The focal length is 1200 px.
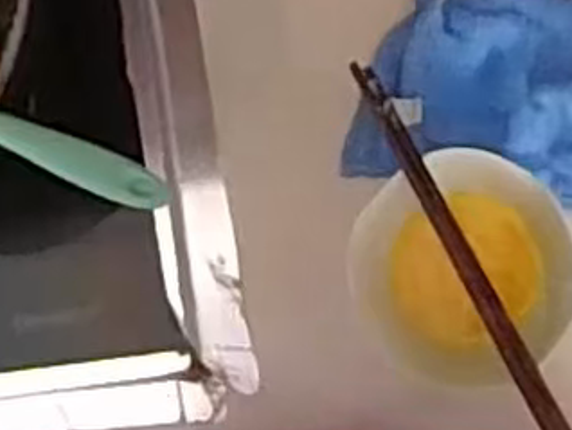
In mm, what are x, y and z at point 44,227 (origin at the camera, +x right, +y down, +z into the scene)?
(-175, 9, 874)

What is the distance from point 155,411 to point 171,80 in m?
0.194

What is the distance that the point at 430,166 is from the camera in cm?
63.4

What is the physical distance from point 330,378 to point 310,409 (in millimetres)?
21

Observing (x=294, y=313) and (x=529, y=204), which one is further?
(x=294, y=313)

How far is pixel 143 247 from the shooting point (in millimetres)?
703

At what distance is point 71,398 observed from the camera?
0.708m

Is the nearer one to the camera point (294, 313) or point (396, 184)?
point (396, 184)

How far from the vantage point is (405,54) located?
669 mm

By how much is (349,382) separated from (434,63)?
0.187m

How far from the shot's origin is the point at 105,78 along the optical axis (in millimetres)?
710

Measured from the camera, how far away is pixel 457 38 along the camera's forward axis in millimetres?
658

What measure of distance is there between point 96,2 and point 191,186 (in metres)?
0.122

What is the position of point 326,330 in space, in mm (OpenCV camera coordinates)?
(23, 66, 692)

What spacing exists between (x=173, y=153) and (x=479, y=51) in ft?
0.620

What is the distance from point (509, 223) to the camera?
62.3 centimetres

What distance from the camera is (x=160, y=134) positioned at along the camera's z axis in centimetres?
70.8

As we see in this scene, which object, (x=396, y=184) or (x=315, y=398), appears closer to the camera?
(x=396, y=184)

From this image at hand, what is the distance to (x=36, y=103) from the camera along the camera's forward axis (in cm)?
71.2

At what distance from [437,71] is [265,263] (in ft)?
0.495

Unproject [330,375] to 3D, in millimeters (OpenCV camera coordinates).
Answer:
(25, 92, 689)
